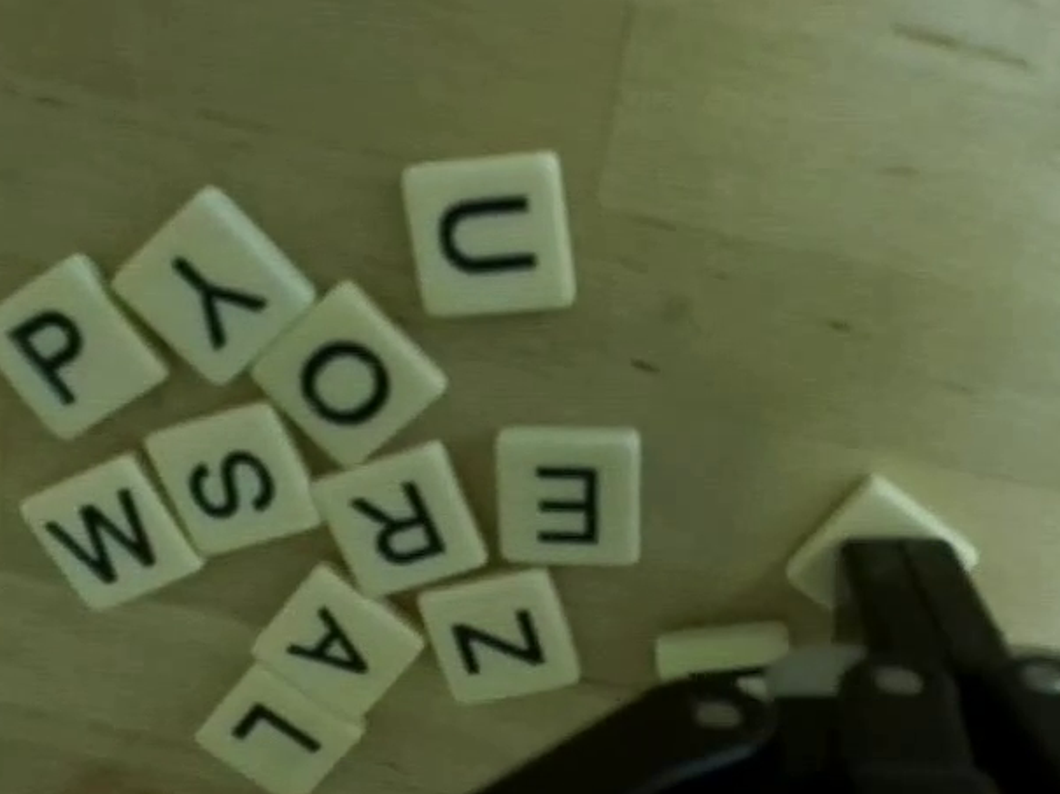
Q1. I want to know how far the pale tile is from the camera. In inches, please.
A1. 6.7 inches

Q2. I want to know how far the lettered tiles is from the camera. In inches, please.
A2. 6.7 inches

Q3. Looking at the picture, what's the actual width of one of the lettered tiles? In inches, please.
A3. 0.8 inches

